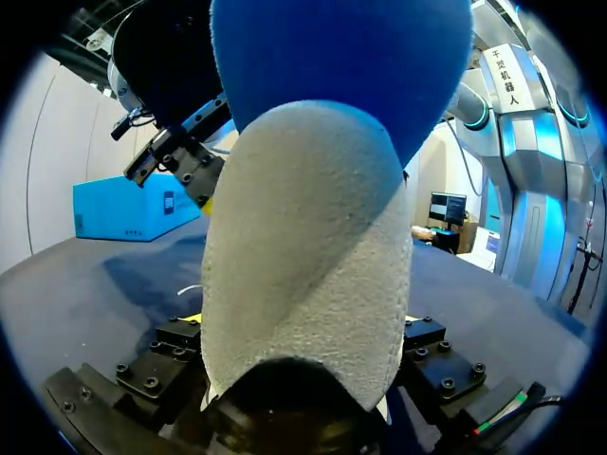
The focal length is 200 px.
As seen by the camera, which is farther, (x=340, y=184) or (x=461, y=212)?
(x=461, y=212)

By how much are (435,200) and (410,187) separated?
411 mm

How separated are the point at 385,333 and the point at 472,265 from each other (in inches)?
15.77

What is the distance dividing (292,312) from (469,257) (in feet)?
5.864

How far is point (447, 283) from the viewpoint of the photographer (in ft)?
0.720

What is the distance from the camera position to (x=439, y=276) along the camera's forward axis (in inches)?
9.72

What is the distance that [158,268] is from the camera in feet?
0.720

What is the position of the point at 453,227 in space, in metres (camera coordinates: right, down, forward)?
(1.903, -0.053, 1.985)

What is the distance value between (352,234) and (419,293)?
0.214 meters

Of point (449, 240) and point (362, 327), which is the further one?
point (449, 240)

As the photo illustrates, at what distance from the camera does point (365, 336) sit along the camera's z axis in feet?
0.140

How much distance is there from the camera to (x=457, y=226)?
187.4 centimetres

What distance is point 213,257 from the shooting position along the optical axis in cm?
5.1

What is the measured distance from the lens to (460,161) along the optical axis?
2.143 m

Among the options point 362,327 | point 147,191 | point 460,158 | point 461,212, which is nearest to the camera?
point 362,327

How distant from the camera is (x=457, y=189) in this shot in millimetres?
2269

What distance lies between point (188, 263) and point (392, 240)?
28.1 centimetres

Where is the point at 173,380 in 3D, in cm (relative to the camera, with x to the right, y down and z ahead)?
(-3.7, 4.3, 3.7)

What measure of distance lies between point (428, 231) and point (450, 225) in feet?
1.740

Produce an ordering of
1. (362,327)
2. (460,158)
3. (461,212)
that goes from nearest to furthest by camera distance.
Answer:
(362,327) → (461,212) → (460,158)

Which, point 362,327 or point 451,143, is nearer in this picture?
point 362,327

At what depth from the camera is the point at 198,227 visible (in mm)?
492

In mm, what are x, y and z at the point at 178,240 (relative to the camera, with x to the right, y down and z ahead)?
(-255, 17, 360)
